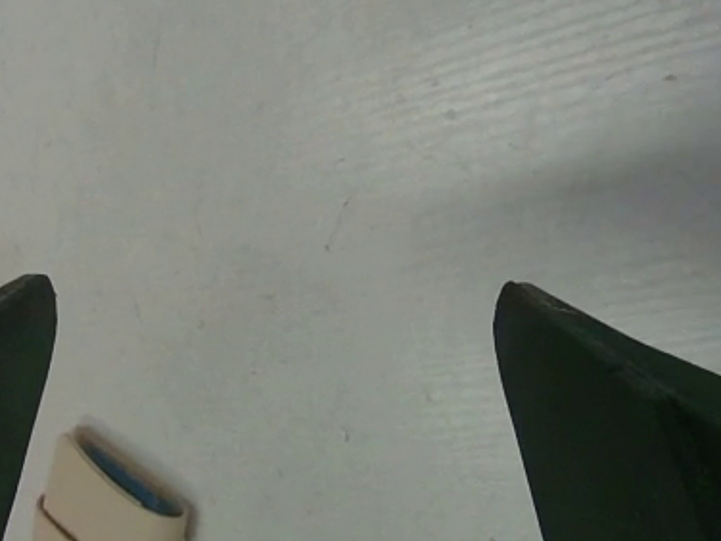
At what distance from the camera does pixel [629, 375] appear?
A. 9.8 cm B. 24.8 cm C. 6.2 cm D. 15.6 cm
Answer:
A.
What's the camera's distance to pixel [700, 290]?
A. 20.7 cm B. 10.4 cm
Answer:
A.
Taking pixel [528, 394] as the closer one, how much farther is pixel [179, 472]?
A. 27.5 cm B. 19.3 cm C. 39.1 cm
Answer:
B.
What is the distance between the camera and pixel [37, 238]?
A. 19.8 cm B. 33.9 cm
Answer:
B.
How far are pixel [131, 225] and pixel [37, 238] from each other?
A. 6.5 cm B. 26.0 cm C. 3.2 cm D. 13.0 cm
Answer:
A.
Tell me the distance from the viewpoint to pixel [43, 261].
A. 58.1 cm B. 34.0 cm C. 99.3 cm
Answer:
B.
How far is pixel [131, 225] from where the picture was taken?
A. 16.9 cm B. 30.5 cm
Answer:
B.
